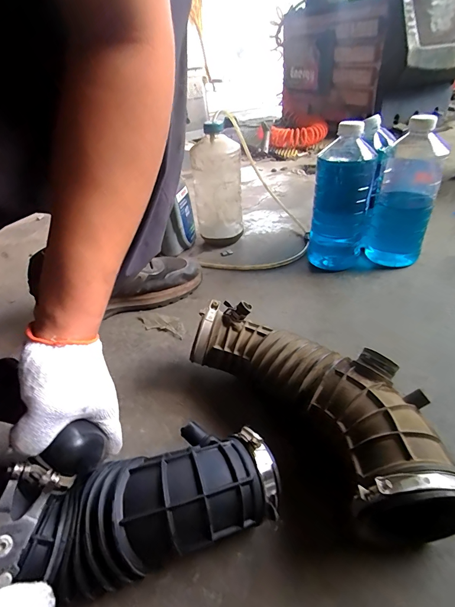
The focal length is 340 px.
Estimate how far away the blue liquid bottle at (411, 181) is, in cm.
60.9
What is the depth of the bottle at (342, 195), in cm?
62.0
